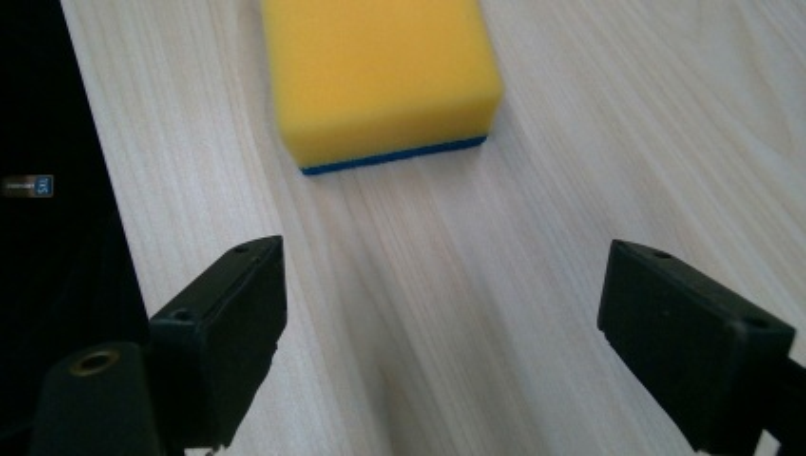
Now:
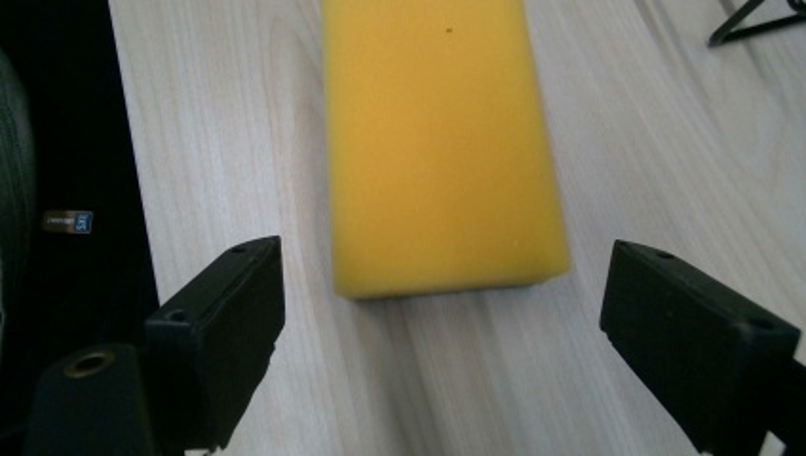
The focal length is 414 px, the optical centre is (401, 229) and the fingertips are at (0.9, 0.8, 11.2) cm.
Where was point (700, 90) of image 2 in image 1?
out of view
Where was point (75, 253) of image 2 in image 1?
[41, 214]
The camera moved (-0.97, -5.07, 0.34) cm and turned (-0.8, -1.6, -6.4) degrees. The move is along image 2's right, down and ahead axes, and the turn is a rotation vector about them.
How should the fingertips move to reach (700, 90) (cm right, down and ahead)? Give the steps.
Match in image 1: out of view, so can't triangulate
Depth by eye ≈ 16.8 cm
Right of the camera ≈ 12.3 cm
Down from the camera ≈ -5.7 cm
From the fingertips = (right, down, depth) - fingertips = (12.3, -5.7, 16.8) - (0.9, 0.8, 11.2) = (11.4, -6.5, 5.6) cm
Between the fingers? no
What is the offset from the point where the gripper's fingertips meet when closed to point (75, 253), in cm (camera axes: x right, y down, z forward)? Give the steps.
Match in image 1: (41, 214)
Lens distortion: small
With the camera's turn undone = (41, 214) rotated by (0.8, 1.6, 6.4) degrees = (64, 170)
Disparity in y = 170 - 253 = -83 px
Pixels from centre = 170 - 229 = -59 px
Depth = (focal length * move down - pixels from centre * move ahead) / disparity = (414 * (-5.07) - (-59) * 0.34) / (-83) = (-2098.98 - (-20.06)) / (-83) = -2078.92 / (-83) = 25.0 cm
Right of the camera ≈ -19.9 cm
Down from the camera ≈ 1.5 cm
From the fingertips = (right, down, depth) - fingertips = (-19.9, 1.5, 25.0) - (0.9, 0.8, 11.2) = (-20.8, 0.7, 13.8) cm
Between the fingers? no
